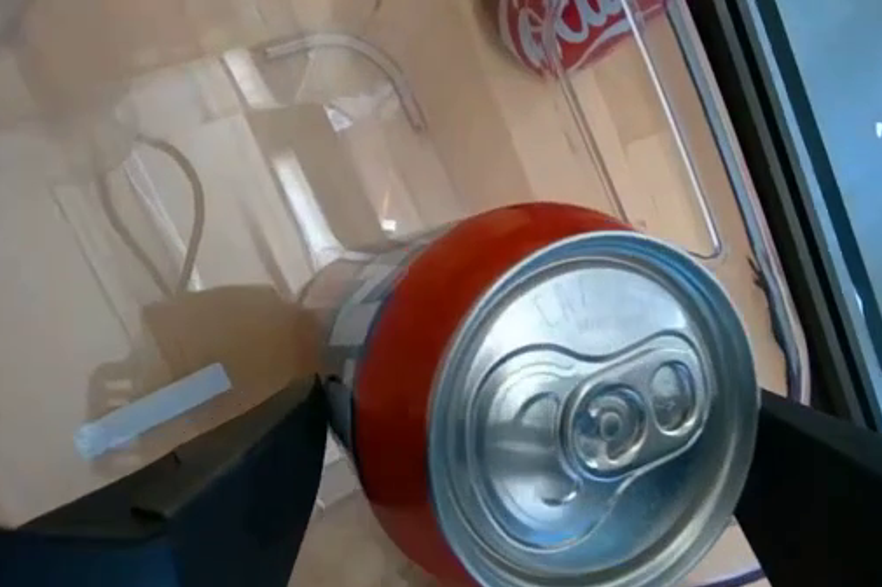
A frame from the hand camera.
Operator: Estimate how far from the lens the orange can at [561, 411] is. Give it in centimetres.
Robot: 8 centimetres.
